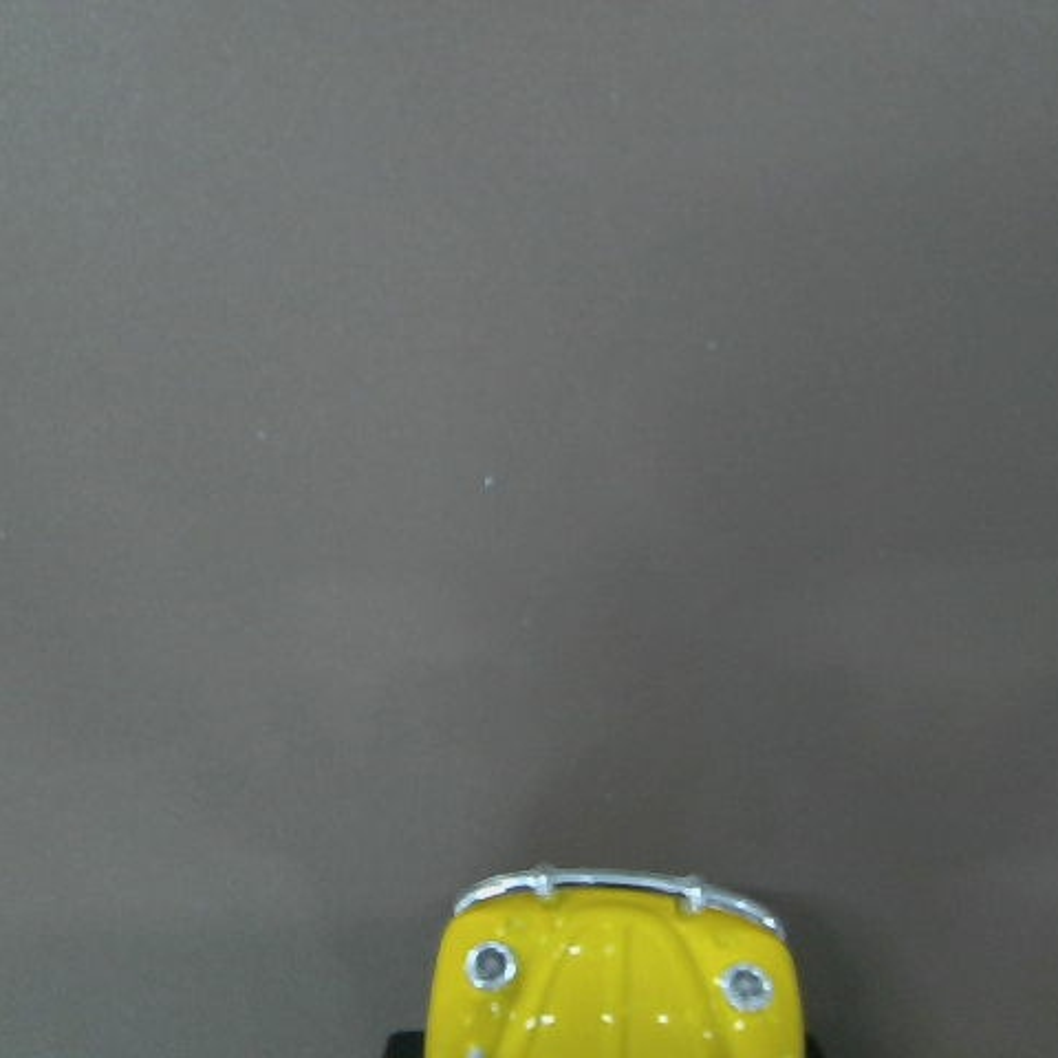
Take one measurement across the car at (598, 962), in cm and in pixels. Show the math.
True size ≈ 4.5 cm
Edges: (437, 962), (792, 962)
Size in pixels = 792 − 437 = 355 px
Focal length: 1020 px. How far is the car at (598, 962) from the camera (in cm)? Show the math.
Depth = focal length × true size ÷ size in pixels = 1020 × 4.5 ÷ 355 = 12.9 cm
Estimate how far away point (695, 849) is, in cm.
16.2
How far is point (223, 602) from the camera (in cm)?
16.0
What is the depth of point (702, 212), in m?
0.152
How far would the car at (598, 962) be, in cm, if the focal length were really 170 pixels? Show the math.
Depth = focal length × true size ÷ size in pixels = 170 × 4.5 ÷ 355 = 2.2 cm
